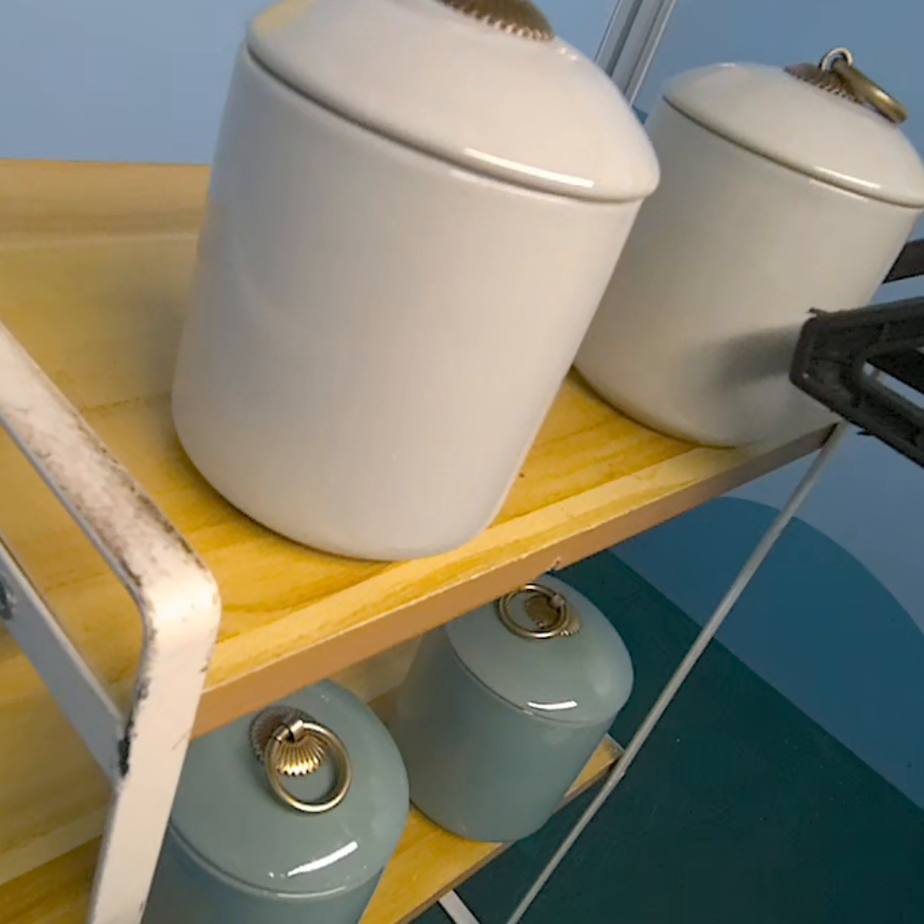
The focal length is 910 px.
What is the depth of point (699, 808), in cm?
61.2
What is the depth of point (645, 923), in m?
0.533
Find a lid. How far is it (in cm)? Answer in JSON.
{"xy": [420, 52], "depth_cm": 13.3}
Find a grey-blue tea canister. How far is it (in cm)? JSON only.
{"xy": [520, 682], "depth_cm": 30.4}
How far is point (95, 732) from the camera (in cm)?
13.6
